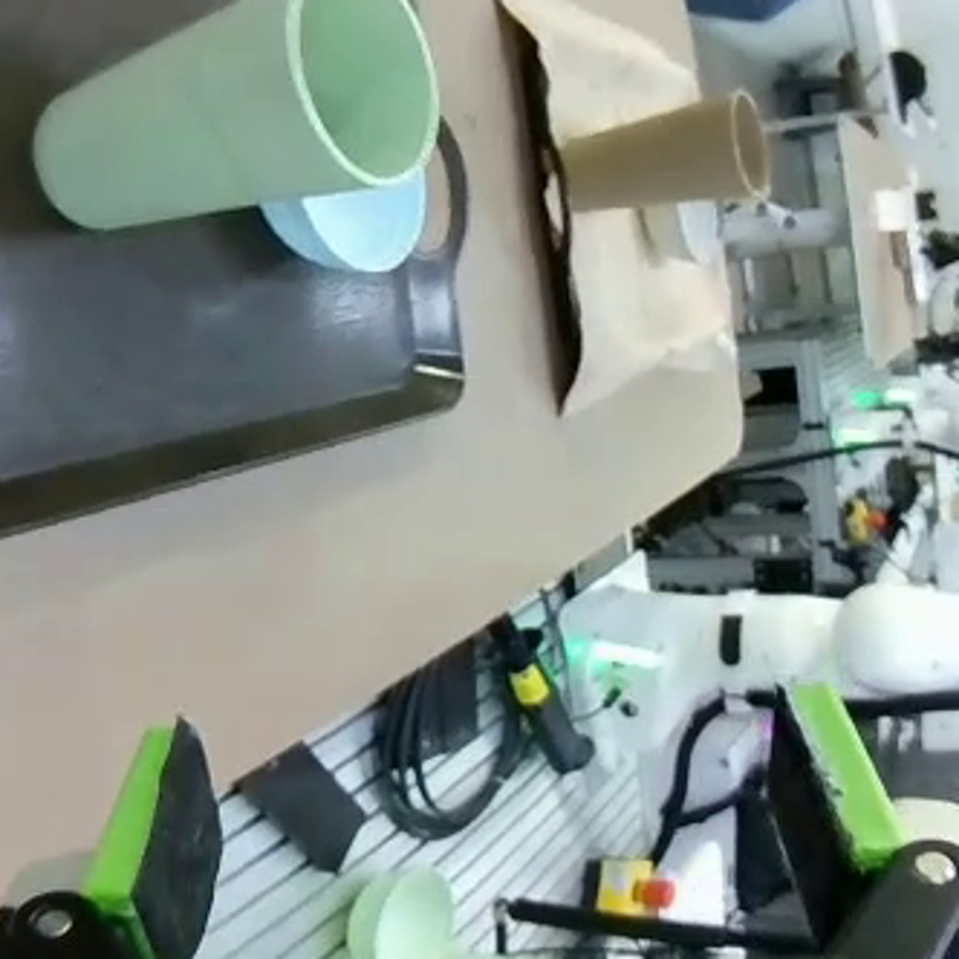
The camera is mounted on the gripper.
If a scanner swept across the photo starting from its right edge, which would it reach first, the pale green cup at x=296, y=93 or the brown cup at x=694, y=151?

The brown cup

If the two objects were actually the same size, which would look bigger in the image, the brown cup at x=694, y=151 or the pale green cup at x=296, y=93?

The pale green cup

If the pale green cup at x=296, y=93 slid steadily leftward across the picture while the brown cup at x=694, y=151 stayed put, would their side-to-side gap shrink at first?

No

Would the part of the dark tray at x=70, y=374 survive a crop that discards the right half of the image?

Yes

